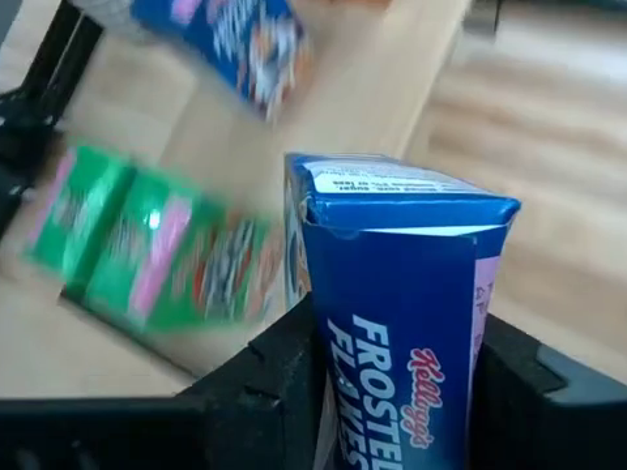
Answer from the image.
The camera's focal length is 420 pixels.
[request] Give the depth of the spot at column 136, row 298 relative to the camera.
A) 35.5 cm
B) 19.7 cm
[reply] A
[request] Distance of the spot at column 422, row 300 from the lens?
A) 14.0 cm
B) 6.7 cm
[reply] B
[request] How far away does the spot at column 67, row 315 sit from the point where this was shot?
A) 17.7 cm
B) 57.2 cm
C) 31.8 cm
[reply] B
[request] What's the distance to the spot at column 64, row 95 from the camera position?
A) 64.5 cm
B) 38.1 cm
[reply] A
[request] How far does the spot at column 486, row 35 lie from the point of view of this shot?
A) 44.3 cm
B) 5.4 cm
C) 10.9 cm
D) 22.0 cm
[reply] A
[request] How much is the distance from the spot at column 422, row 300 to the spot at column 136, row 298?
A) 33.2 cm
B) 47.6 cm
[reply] A
